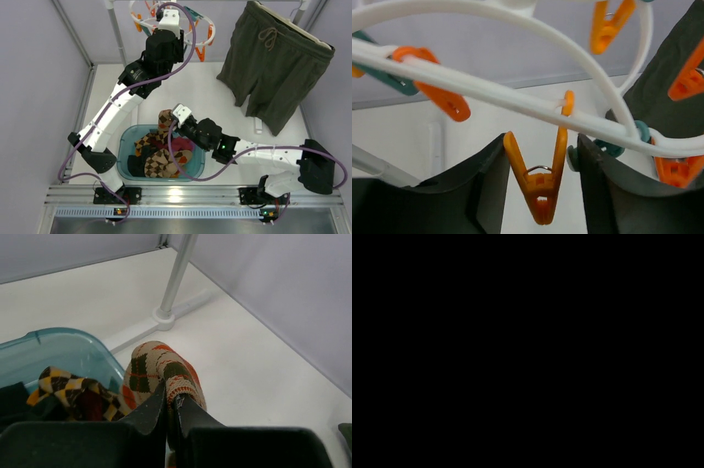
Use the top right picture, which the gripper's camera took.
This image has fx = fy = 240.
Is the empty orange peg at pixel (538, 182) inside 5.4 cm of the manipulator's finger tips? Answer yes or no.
yes
